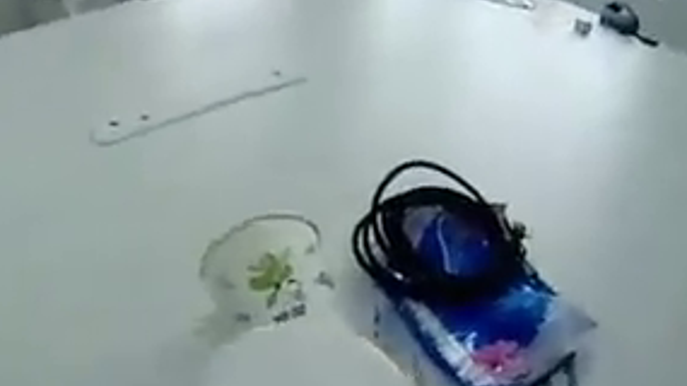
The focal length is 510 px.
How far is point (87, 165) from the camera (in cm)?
44.9
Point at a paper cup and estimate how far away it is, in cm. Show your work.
Position in the image: (261, 273)
Endpoints: (205, 285), (322, 256)
Span in pixels = sqrt((322 - 205)^2 + (285 - 256)^2) = 121 px
True span: about 6.5 cm
Depth = focal length * true span / span in pixels = 510 * 6.5 / 121 = 27.4 cm
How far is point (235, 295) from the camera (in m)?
0.26
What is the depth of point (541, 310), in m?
0.25
